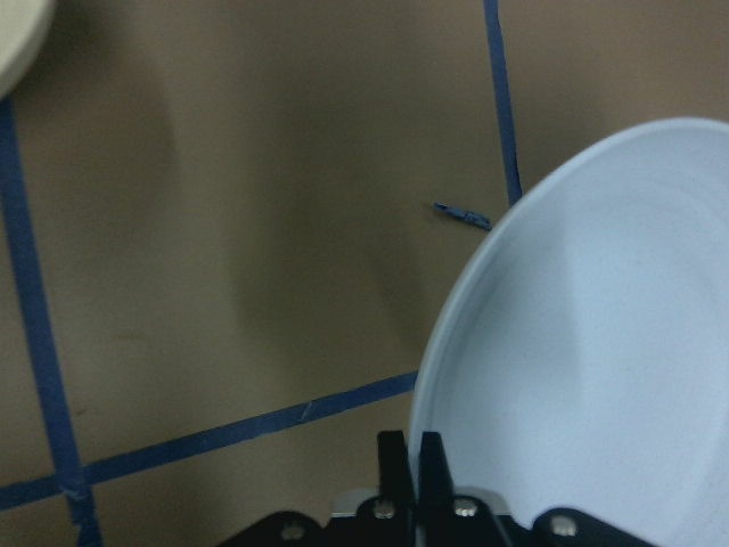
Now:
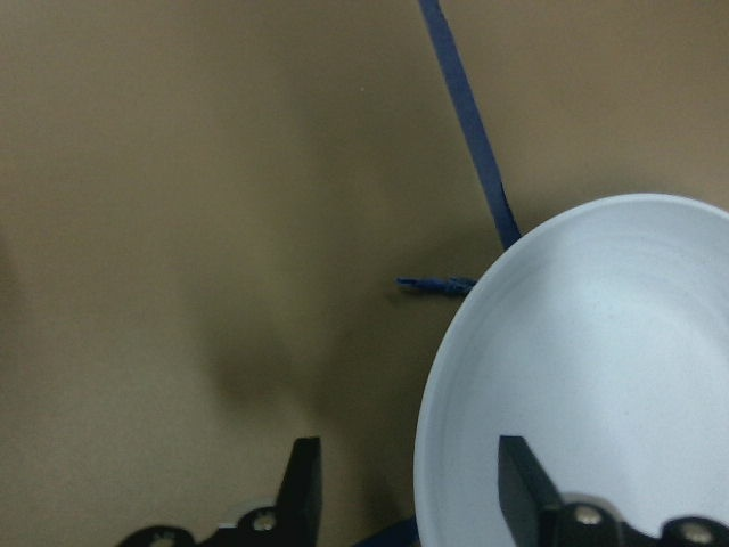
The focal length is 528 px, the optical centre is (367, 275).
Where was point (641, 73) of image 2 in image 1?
[626, 87]
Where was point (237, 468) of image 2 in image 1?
[302, 319]
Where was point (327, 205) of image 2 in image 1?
[393, 139]
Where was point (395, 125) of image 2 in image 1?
[450, 89]
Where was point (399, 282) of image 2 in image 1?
[435, 205]
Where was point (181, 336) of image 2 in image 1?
[277, 215]
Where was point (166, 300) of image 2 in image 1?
[271, 186]
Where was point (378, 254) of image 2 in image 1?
[423, 183]
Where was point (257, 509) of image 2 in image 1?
on the gripper
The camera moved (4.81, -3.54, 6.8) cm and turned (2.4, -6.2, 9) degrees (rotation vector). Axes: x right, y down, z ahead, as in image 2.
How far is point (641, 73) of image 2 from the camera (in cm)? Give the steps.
In image 1: (626, 87)
Lens distortion: small
With the camera's turn undone = (626, 87) rotated by (-2.4, 6.2, -9) degrees = (663, 57)
Disparity in x = 663 - 641 = 22 px
Pixels from centre = 663 - 367 = 296 px
Depth = (focal length × move right - pixels from centre × move ahead) / disparity = (528 × 4.81 - 296 × 6.8) / 22 = (2539.68 - 2012.8) / 22 = 526.88 / 22 = 23.9 cm
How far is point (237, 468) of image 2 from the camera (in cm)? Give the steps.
In image 1: (302, 319)
Lens distortion: small
With the camera's turn undone = (302, 319) rotated by (-2.4, 6.2, -9) degrees = (368, 346)
Disparity in x = 368 - 237 = 131 px
Pixels from centre = 368 - 367 = 1 px
Depth = (focal length × move right - pixels from centre × move ahead) / disparity = (528 × 4.81 - 1 × 6.8) / 131 = (2539.68 - 6.8) / 131 = 2532.88 / 131 = 19.3 cm
